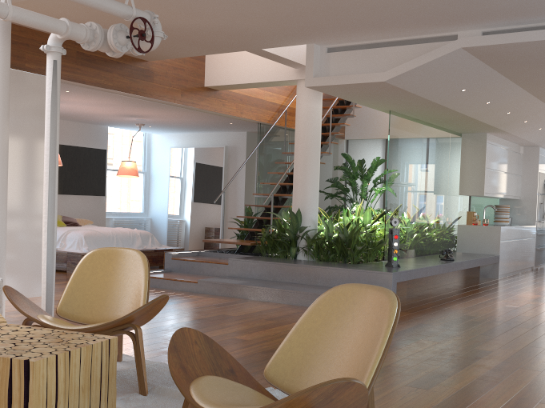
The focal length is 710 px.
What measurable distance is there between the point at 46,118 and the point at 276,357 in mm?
3209

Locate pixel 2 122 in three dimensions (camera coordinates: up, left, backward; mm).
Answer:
(639, 2121, -5538)

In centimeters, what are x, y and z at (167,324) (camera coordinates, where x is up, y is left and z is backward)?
(-101, 88, -591)

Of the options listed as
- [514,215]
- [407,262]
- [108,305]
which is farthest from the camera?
[514,215]

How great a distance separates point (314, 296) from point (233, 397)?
475cm

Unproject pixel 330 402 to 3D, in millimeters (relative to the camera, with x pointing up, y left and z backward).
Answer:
(-615, -181, -2183)

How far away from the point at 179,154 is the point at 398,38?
24.2ft

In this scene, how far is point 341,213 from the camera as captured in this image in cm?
1318

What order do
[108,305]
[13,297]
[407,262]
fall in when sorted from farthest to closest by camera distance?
[407,262] > [108,305] > [13,297]

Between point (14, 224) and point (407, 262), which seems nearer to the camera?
point (14, 224)

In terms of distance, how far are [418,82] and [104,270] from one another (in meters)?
4.21

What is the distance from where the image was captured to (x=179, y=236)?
1366 centimetres

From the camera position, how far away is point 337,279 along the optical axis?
7.75 metres

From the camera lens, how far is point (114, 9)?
5.10 m

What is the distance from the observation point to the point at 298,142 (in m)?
8.77

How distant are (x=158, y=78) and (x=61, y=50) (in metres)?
3.47

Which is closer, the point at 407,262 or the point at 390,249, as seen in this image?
the point at 390,249

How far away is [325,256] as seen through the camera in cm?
862

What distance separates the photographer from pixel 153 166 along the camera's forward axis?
14.2 metres

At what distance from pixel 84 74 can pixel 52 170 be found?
2634 millimetres

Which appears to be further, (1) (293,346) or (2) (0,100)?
(2) (0,100)

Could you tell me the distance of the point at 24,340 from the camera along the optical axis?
8.30ft

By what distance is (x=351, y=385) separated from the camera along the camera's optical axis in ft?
6.94
